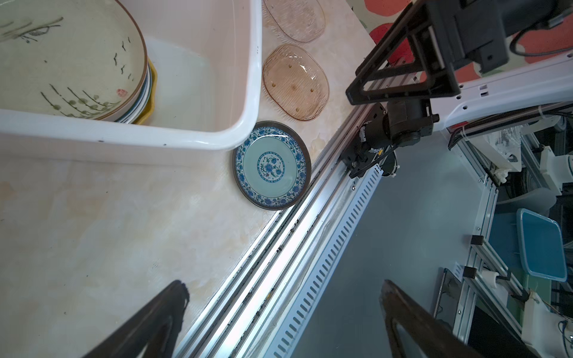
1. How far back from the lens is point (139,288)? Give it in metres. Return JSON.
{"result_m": 0.27}
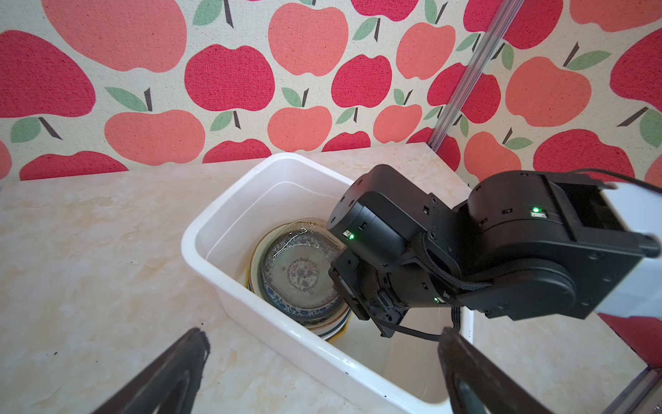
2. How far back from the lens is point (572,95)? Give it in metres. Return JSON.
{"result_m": 0.58}
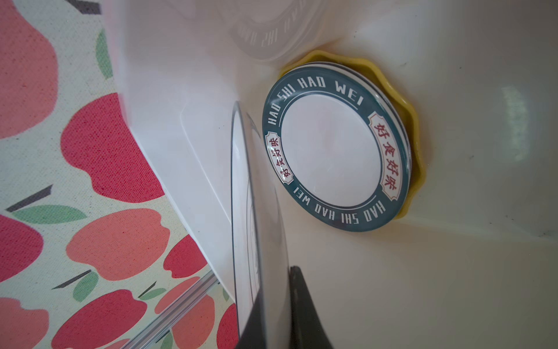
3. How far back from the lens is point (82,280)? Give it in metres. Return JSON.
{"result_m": 0.35}
